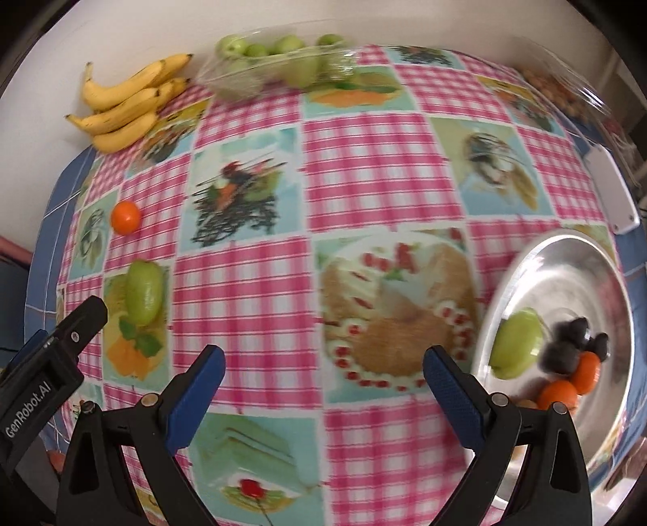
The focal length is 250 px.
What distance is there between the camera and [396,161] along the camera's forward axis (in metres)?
0.187

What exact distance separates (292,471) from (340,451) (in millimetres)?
41

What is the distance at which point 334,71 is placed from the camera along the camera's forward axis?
19.5 cm

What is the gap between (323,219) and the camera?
0.182 m

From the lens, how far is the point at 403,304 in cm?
16.1

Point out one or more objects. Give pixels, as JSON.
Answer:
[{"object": "metal bowl", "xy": [606, 283]}]

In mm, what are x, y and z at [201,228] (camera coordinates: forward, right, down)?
(197, -107, -44)

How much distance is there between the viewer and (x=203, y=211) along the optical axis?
7.90 inches

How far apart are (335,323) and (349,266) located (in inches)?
1.60

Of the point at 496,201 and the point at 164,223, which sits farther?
the point at 164,223

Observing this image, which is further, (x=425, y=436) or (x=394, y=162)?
(x=394, y=162)

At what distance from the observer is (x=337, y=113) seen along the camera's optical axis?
20.6 cm

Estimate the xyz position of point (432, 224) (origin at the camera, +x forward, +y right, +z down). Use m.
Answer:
(0.170, 0.083, -0.040)

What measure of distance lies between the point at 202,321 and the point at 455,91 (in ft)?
1.187

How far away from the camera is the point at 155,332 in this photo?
18.0 centimetres

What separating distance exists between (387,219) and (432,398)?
13.2cm

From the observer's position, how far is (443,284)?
0.525 ft
